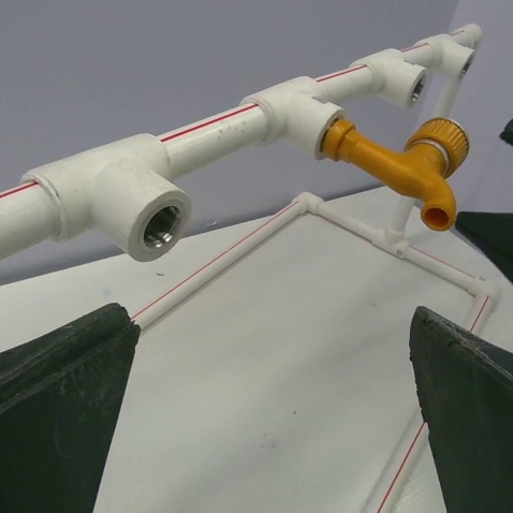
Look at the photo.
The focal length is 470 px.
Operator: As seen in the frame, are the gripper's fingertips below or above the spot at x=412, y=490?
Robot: above
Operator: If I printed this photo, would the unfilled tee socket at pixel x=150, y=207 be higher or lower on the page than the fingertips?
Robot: higher
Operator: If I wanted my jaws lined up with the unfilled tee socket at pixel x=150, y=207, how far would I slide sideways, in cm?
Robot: left 5.2
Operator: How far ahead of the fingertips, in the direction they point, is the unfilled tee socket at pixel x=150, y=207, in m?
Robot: 0.058
